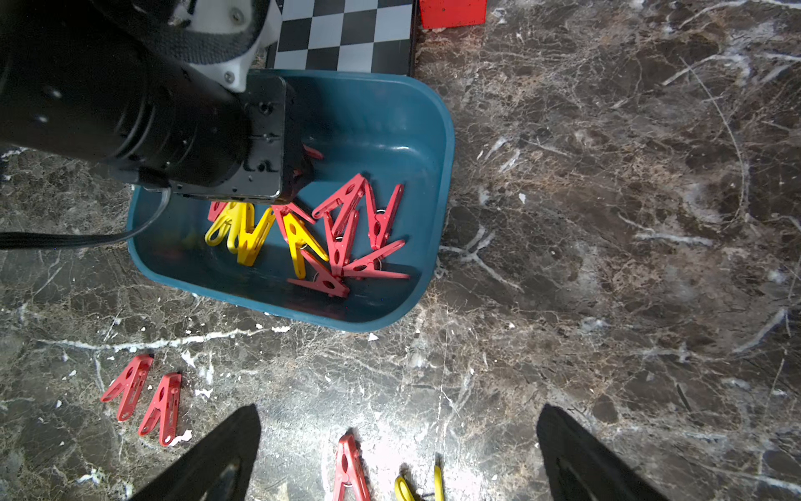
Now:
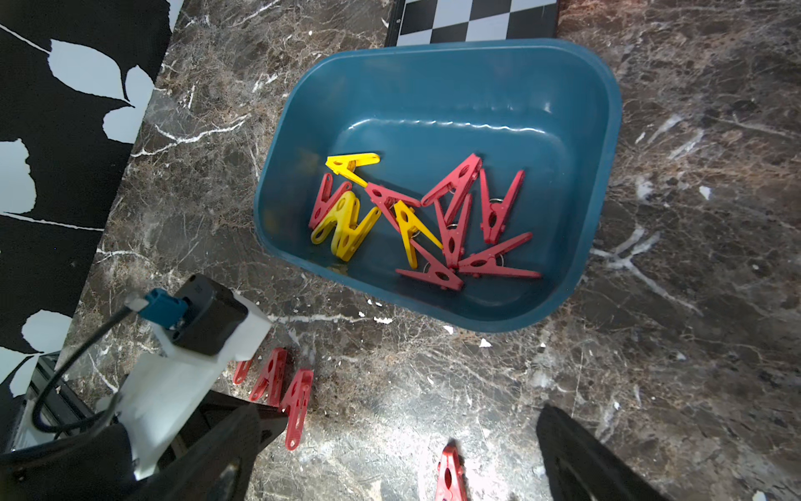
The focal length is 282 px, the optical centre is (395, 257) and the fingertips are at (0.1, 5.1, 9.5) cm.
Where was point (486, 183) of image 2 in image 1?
[371, 198]
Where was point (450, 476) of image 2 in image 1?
[346, 461]
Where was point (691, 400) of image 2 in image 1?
[519, 357]
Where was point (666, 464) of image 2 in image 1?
[505, 410]
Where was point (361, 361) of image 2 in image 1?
[261, 372]
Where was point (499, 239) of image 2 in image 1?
[382, 245]
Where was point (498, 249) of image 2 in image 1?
[376, 255]
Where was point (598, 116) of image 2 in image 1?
[442, 142]
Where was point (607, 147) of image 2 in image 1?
[446, 168]
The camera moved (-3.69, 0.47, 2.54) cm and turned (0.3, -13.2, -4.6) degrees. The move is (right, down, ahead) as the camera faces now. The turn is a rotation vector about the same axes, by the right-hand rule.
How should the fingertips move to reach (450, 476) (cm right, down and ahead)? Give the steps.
In image 1: (346, 461)
Lens distortion: small
Without the rotation = (346, 461) rotated by (-0.3, 13.2, 4.6) degrees = (395, 457)
Shift in x = 395 − 450 = -55 px
Pixels from centre = 395 − 395 = 0 px
Depth = (focal length × move right − pixels from centre × move ahead) / shift = (282 × (-3.69) − 0 × 2.54) / (-55) = (-1040.58 − 0) / (-55) = -1040.58 / (-55) = 18.9 cm
Right of the camera ≈ 3.7 cm
Down from the camera ≈ 13.7 cm
From the fingertips = (right, down, depth) − fingertips = (3.7, 13.7, 18.9) − (0.1, 5.1, 9.5) = (3.6, 8.6, 9.4) cm
Would closing now pinch that exact spot? no
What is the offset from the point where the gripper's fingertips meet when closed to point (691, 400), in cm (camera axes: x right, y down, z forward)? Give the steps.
In image 1: (519, 357)
Lens distortion: small
Without the rotation = (519, 357) rotated by (-0.3, 13.2, 4.6) degrees = (597, 387)
Shift in x = 597 − 691 = -94 px
Pixels from centre = 597 − 395 = 202 px
Depth = (focal length × move right − pixels from centre × move ahead) / shift = (282 × (-3.69) − 202 × 2.54) / (-94) = (-1040.58 − 513.08) / (-94) = -1553.66 / (-94) = 16.5 cm
Right of the camera ≈ 17.4 cm
Down from the camera ≈ 7.8 cm
From the fingertips = (right, down, depth) − fingertips = (17.4, 7.8, 16.5) − (0.1, 5.1, 9.5) = (17.3, 2.7, 7.0) cm
Would closing now pinch that exact spot? no
